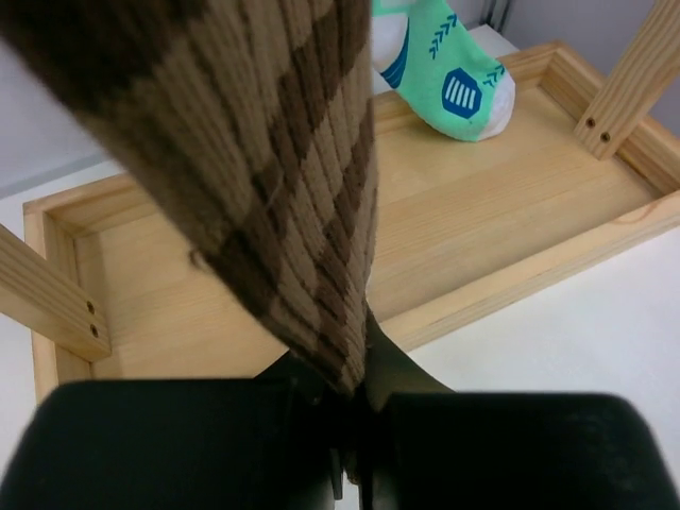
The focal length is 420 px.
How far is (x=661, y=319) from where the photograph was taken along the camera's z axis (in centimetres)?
35.0

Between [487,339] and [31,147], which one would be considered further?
[31,147]

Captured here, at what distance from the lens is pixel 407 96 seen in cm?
39.6

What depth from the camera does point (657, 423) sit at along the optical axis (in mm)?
307

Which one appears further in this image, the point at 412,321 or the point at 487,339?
the point at 487,339

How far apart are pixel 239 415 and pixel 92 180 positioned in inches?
19.06

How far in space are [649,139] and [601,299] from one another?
0.169 m

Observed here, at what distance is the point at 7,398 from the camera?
0.318 metres

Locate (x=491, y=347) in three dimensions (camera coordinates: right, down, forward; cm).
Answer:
(11.9, 7.5, 33.8)

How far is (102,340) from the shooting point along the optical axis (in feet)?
1.064

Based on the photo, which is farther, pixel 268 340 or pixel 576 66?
pixel 576 66

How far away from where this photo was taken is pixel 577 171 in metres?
0.428

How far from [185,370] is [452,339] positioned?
0.707 ft

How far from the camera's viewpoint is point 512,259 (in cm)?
37.5

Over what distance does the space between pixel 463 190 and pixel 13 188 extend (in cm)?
47.2

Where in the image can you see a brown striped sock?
(266, 159)

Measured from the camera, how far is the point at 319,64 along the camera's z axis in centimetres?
6.0

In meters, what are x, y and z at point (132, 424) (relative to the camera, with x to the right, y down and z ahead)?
(-0.017, 0.013, 0.033)
